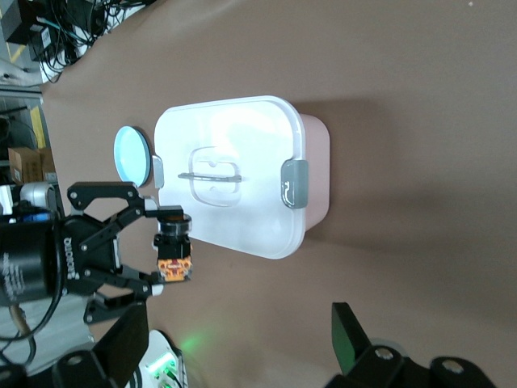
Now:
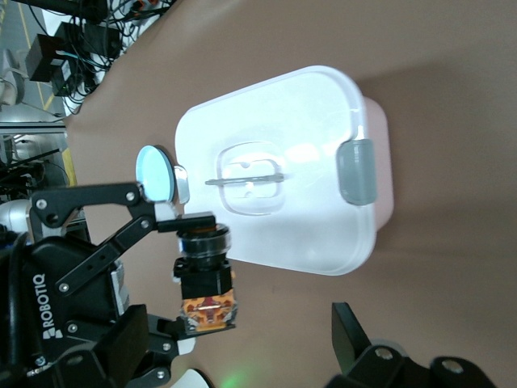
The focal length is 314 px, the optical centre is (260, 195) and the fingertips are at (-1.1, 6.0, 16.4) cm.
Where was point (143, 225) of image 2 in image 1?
[137, 213]
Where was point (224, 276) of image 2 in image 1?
[185, 248]
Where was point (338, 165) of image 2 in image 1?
[281, 177]
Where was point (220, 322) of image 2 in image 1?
[180, 276]
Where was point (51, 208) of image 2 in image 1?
[79, 198]
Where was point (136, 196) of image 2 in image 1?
[134, 194]
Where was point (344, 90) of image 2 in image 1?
[290, 120]
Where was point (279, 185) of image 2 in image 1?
[237, 184]
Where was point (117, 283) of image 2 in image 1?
[116, 247]
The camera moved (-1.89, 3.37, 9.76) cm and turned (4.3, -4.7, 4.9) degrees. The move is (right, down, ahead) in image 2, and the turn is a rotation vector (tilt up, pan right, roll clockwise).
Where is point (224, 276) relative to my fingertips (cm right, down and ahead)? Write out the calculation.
Match in image 1: (185, 248)
Lens distortion: small
Without the rotation = (185, 248) rotated by (-4.3, 4.7, -4.9) degrees = (217, 277)
Shift in x = 217 - 224 = -7 px, too small to triangulate
Depth ≈ 20.0 cm
Right of the camera = (x - centre x) × depth / focal length = (224 - 260) × 20.0 / 314 = -2.3 cm
Down from the camera = (y - centre y) × depth / focal length = (276 - 195) × 20.0 / 314 = 5.2 cm
Offset = (right, down, depth) - fingertips = (-2.3, 5.2, 20.0) - (-1.1, 6.0, 16.4) = (-1.2, -0.8, 3.6) cm
Between the fingers? no
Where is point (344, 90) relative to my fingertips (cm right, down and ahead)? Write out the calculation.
Match in image 1: (290, 120)
Lens distortion: small
Without the rotation = (290, 120) rotated by (-4.3, 4.7, -4.9) degrees = (310, 140)
Shift in y = 140 - 90 = 50 px
Pixels from centre = 140 - 195 = -55 px
Depth = (focal length × move down - pixels from centre × move ahead) / shift = (314 × 3.37 - (-55) × 9.76) / 50 = (1058.18 - (-536.8)) / 50 = 1594.98 / 50 = 31.9 cm
Right of the camera = (x - centre x) × depth / focal length = (344 - 260) × 31.9 / 314 = 8.5 cm
Down from the camera = (y - centre y) × depth / focal length = (90 - 195) × 31.9 / 314 = -10.7 cm
Offset = (right, down, depth) - fingertips = (8.5, -10.7, 31.9) - (-1.1, 6.0, 16.4) = (9.6, -16.7, 15.5) cm
Between the fingers? no
